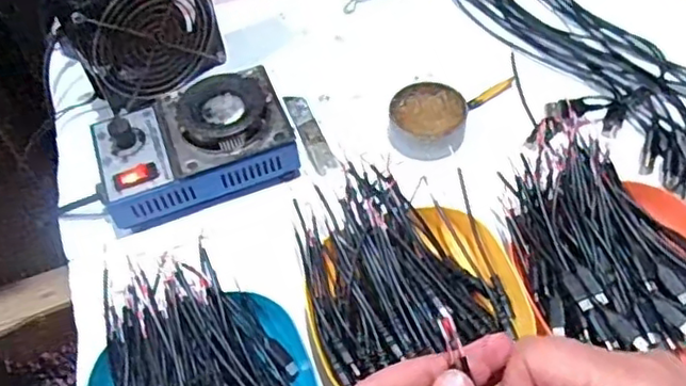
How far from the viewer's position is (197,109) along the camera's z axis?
20.18 inches

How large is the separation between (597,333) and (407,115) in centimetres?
23.1

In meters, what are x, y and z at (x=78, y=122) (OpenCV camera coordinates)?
(-0.236, -0.063, 0.592)

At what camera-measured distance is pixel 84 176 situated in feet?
1.843

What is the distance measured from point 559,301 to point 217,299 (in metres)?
0.219

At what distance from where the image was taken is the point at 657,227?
1.492 ft

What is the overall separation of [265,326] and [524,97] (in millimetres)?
297

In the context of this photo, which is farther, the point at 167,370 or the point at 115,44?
the point at 115,44

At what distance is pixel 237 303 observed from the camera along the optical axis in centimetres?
44.2

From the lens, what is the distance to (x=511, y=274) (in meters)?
0.442

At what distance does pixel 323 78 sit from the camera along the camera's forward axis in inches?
23.77

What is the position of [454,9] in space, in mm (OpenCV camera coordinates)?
(108, -178, 645)

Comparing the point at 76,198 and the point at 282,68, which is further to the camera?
the point at 282,68

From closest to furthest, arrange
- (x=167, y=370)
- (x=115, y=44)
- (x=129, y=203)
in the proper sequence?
(x=167, y=370), (x=129, y=203), (x=115, y=44)

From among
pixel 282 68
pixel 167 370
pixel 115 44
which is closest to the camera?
pixel 167 370

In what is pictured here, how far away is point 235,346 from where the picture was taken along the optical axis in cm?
42.3

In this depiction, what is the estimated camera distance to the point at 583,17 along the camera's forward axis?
619 mm

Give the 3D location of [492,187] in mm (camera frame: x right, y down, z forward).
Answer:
(106, -4, 469)

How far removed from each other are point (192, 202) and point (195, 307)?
10.7cm

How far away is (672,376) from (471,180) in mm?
244

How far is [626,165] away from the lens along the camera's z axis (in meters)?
0.526

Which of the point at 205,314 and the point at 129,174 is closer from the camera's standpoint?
the point at 205,314

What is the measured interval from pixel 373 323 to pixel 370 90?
9.38 inches
